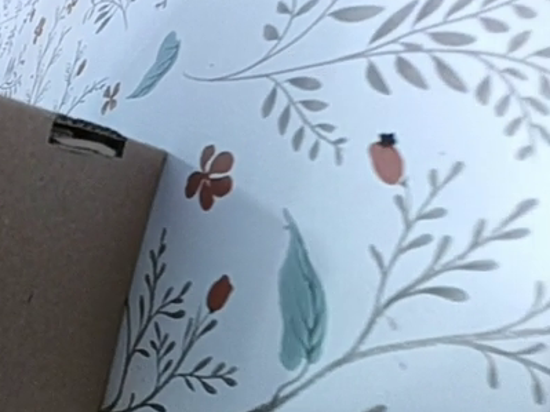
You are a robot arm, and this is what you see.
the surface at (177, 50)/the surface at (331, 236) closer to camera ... the surface at (331, 236)
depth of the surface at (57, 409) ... 11.0 centimeters
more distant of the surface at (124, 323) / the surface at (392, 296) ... the surface at (124, 323)
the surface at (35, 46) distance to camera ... 23.7 centimeters
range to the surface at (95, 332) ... 11.9 centimeters
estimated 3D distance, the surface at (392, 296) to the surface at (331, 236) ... 1.8 centimeters
